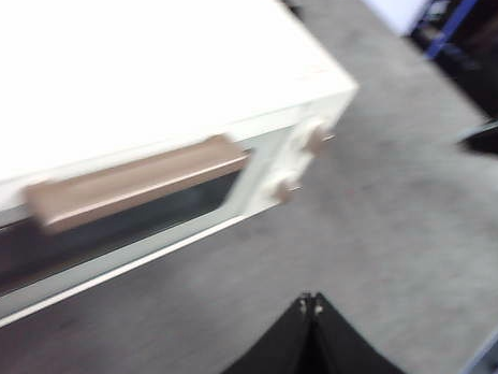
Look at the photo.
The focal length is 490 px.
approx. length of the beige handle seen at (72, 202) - 13.0 centimetres
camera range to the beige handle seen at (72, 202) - 24.9 centimetres
